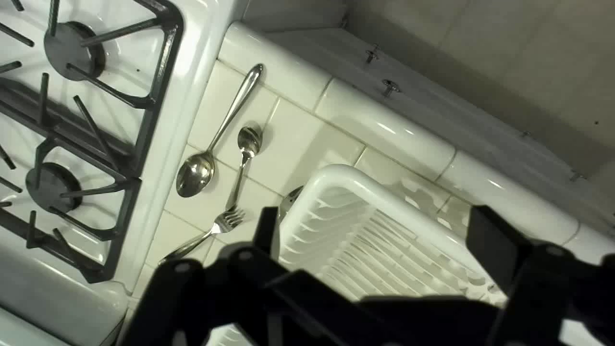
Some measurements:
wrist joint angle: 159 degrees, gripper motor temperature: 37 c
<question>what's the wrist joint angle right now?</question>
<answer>the wrist joint angle is 159 degrees.</answer>
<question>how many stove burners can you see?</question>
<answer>there are two burners in view.</answer>
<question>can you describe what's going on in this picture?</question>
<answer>it's a view down onto a white tiled kitchen counter with some metal cutlery lying on it. a white stove with dark grates is on the left, and a white dish rack sits on the counter near the black gripper.</answer>
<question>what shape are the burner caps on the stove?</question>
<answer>they're round.</answer>
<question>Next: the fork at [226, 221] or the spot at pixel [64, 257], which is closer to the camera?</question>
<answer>the fork at [226, 221]</answer>
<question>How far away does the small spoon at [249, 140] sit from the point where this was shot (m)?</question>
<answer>0.404 meters</answer>
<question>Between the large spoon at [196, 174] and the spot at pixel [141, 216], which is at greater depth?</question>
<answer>the spot at pixel [141, 216]</answer>
